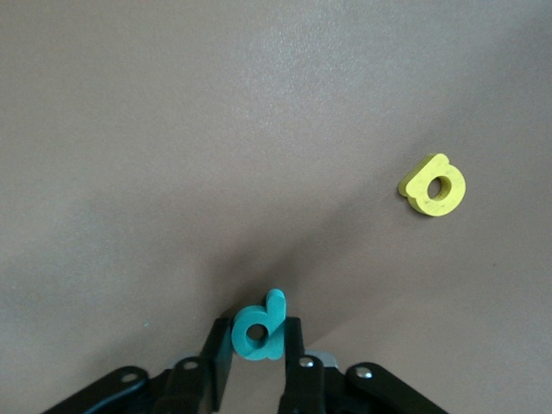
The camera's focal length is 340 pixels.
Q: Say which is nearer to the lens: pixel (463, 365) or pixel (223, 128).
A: Pixel (223, 128)
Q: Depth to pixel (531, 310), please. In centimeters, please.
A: 16.8 cm
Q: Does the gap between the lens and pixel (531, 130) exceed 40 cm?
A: No
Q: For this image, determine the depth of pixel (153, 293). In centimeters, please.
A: 15.0 cm
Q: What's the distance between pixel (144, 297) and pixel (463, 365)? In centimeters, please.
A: 16.1 cm
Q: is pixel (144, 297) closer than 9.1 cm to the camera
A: No
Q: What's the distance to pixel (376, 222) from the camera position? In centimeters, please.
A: 15.5 cm
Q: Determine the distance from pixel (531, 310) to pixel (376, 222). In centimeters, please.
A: 9.6 cm
